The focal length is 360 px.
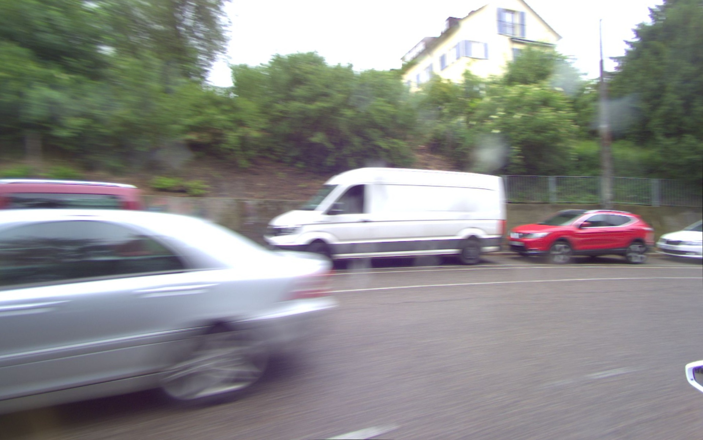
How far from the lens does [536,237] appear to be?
10.8m

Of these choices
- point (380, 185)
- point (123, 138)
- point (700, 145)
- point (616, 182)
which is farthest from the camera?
point (616, 182)

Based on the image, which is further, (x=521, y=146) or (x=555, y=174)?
(x=555, y=174)

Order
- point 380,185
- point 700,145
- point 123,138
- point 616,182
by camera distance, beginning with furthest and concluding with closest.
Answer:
1. point 616,182
2. point 700,145
3. point 123,138
4. point 380,185

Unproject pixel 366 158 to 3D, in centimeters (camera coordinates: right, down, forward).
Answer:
(53, -270, 1571)

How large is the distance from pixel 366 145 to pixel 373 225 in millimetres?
6643

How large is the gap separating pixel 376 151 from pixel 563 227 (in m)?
8.71

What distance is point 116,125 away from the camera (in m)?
11.4

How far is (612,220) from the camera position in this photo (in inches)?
446

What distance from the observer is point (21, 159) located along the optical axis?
10668mm

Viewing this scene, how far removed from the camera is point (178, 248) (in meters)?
2.95

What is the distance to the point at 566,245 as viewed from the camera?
35.7ft

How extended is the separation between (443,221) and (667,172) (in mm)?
15009

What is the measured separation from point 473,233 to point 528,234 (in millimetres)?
1938

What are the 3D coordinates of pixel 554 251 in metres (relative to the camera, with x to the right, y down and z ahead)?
(6.07, 0.85, 10.93)

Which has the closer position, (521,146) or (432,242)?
(432,242)

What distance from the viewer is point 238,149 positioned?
14455 mm

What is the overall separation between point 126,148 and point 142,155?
673 mm

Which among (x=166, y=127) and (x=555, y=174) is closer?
(x=166, y=127)

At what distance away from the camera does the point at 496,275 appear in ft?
27.4

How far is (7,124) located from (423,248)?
563 inches

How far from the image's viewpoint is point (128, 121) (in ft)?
36.1

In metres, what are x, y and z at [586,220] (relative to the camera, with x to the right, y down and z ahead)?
(7.21, -0.06, 11.19)
